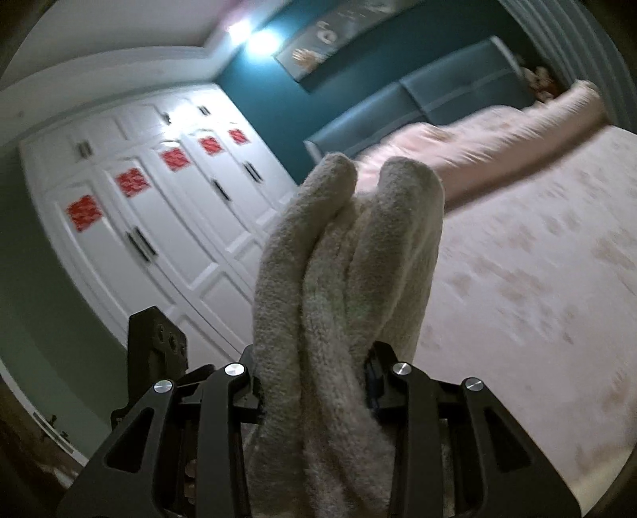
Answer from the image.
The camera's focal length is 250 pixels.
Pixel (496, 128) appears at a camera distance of 0.68 metres.
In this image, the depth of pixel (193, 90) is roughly 1.69 metres.
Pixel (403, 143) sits 1.26 metres from the camera.
